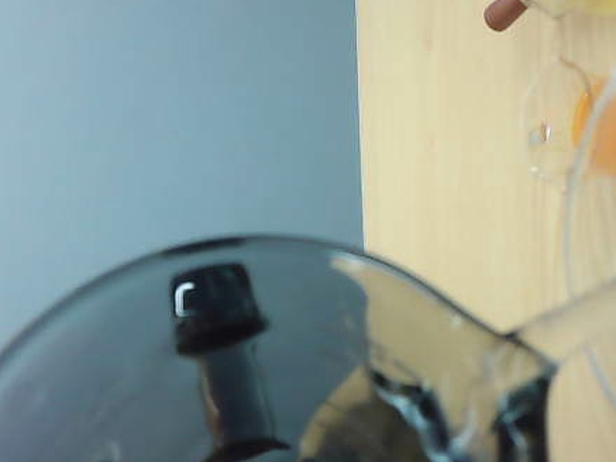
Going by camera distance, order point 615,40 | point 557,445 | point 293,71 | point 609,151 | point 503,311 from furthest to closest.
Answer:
point 293,71
point 503,311
point 557,445
point 615,40
point 609,151

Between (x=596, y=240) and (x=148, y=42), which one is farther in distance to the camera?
(x=148, y=42)

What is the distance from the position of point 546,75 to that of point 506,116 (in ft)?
0.172

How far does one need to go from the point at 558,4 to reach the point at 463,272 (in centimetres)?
23.4

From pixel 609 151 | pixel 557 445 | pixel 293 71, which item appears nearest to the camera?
pixel 609 151

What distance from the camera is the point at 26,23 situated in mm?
663

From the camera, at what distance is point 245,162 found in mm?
728

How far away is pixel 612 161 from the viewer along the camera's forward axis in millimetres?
317

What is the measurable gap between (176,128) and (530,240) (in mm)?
416

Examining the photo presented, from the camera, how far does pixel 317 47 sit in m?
0.764

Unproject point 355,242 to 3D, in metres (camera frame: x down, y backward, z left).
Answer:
(0.014, -0.763, -0.057)

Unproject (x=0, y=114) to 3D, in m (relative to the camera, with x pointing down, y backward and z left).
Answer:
(-0.115, -0.652, 0.304)

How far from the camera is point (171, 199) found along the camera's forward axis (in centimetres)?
70.1

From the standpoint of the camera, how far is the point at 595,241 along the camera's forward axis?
37.7 centimetres

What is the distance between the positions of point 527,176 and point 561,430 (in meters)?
0.171

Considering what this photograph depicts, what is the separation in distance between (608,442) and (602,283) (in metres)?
0.093

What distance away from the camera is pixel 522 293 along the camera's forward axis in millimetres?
449

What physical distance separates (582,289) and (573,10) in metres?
0.173

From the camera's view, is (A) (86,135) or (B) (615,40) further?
(A) (86,135)

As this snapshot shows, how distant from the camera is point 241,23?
0.735 meters

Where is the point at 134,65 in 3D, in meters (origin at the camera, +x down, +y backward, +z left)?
(-0.177, -0.695, 0.185)

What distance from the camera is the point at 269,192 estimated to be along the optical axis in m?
0.734

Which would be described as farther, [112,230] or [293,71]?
[293,71]
